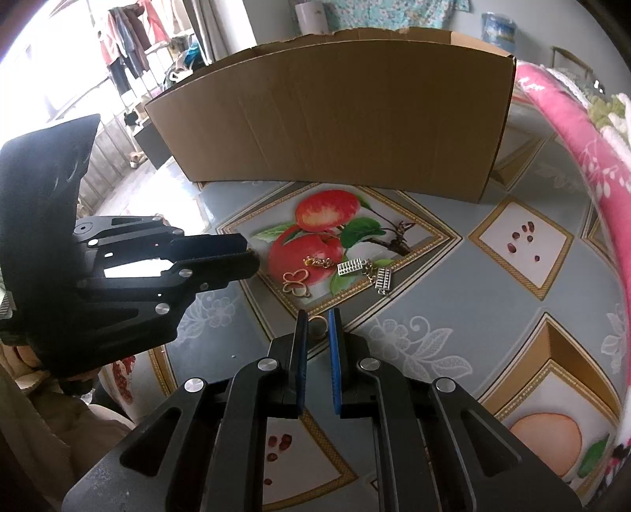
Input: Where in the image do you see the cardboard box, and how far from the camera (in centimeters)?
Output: [335, 117], 14 cm
